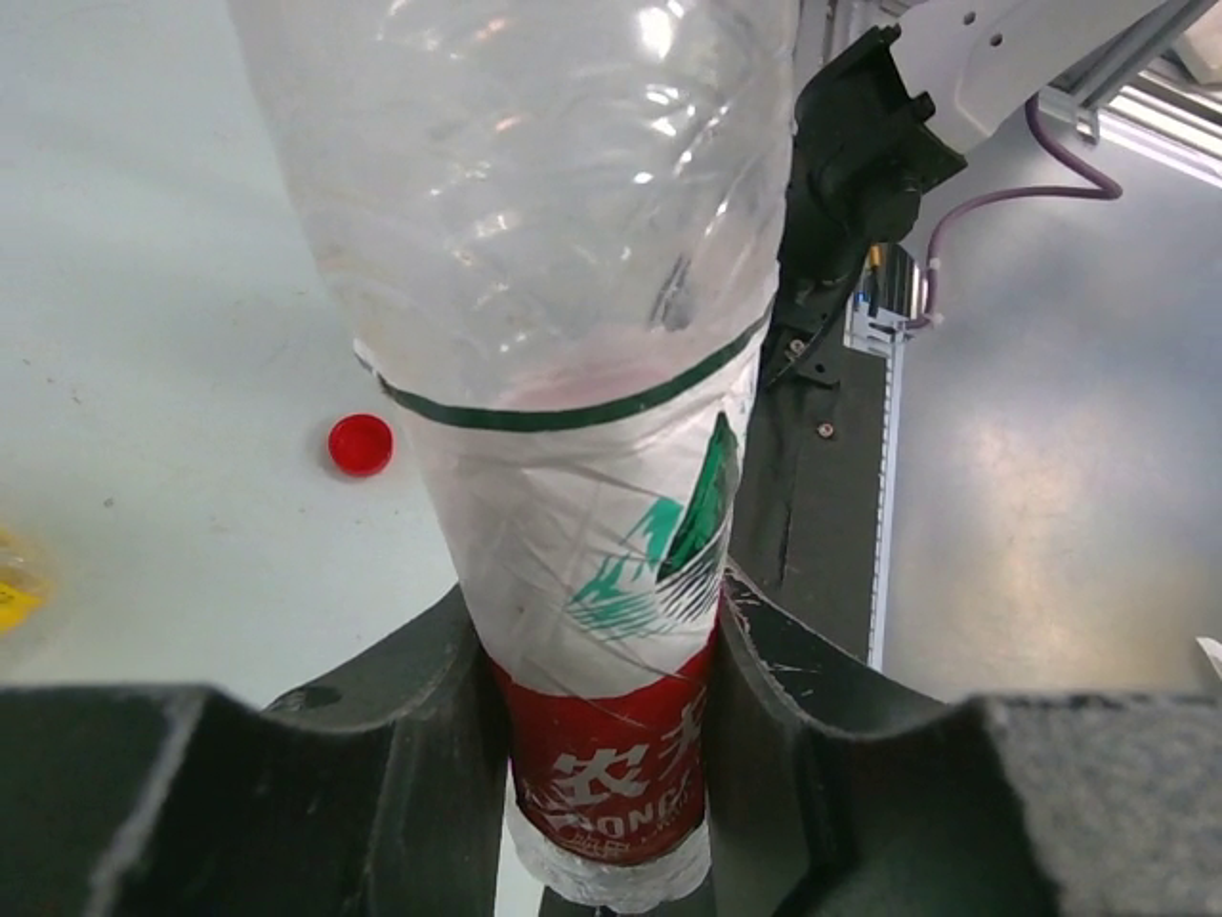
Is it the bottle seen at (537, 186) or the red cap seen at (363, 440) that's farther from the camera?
red cap
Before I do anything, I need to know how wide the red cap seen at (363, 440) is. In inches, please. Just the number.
1.2
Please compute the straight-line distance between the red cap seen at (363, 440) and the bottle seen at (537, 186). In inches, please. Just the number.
13.7
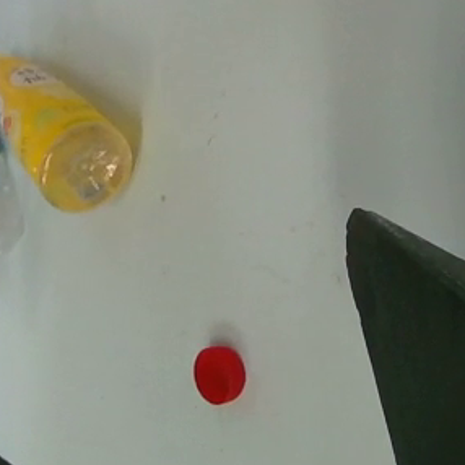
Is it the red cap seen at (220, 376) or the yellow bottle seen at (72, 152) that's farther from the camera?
yellow bottle
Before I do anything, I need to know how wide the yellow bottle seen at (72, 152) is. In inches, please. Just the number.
2.4
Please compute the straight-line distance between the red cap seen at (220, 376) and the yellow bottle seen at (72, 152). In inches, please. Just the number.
6.6
